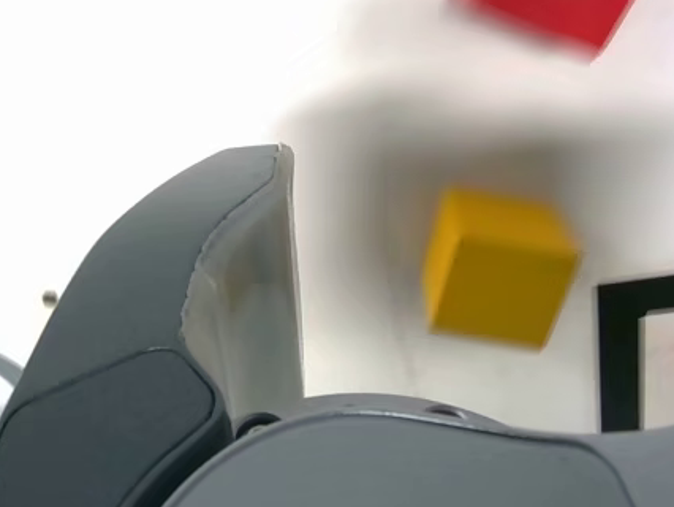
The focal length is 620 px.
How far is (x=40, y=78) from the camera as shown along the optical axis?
22.2cm

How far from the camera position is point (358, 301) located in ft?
0.871

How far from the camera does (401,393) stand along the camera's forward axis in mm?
289

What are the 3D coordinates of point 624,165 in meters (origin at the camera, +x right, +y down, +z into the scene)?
(0.104, -0.032, 0.232)

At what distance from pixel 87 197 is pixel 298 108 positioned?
9.6 centimetres

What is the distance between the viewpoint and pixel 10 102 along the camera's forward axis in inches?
8.96

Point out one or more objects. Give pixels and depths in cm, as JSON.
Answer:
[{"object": "yellow cube", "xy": [500, 266], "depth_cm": 20.8}]

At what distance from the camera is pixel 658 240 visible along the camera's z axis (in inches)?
9.68

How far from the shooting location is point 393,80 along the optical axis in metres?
0.219

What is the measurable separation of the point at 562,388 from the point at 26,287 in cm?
24.3

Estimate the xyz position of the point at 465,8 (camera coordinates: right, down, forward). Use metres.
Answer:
(0.043, -0.082, 0.206)

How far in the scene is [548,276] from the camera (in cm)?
20.9

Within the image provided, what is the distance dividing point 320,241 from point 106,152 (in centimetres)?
9.2

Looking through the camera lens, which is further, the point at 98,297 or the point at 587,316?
the point at 587,316

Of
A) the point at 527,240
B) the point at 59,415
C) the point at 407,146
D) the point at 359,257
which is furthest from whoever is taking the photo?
the point at 359,257

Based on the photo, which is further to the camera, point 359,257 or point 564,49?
point 359,257

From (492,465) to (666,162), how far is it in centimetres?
20.8

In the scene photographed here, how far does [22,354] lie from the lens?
0.290m
